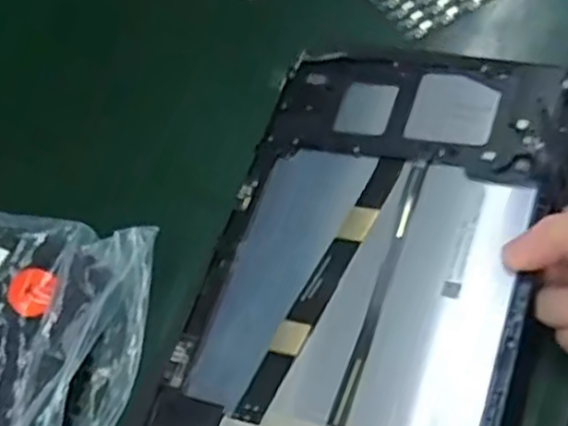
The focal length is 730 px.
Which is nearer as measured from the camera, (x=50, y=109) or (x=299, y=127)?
(x=299, y=127)

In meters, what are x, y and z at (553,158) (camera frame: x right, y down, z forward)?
(0.120, -0.024, 0.322)

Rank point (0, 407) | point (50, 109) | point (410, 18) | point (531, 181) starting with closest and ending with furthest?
1. point (531, 181)
2. point (0, 407)
3. point (410, 18)
4. point (50, 109)

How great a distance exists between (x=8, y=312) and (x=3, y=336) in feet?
0.04

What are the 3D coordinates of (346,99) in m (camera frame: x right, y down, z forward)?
(0.033, -0.058, 0.384)

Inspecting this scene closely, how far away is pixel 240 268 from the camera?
35.3 cm

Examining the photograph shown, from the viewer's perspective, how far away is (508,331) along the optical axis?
11.45 inches

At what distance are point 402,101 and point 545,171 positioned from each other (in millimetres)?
84

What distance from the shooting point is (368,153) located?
0.36 meters

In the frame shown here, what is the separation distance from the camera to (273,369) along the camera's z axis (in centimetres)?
32.0

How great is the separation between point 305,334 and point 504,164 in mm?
118

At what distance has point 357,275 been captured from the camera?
0.33 metres

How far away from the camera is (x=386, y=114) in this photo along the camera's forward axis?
367mm

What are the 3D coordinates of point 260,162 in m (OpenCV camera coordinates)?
(-0.011, -0.026, 0.382)

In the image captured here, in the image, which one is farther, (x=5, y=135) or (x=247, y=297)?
(x=5, y=135)

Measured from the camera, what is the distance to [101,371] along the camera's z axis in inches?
14.54

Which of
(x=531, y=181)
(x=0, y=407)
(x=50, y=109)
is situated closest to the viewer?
(x=531, y=181)

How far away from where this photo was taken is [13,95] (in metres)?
0.66

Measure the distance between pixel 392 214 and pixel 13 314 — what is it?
0.20 metres

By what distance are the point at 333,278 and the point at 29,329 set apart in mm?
163

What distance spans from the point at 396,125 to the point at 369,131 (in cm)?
1.4

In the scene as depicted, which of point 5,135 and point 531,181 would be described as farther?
point 5,135

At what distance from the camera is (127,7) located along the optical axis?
1.963ft
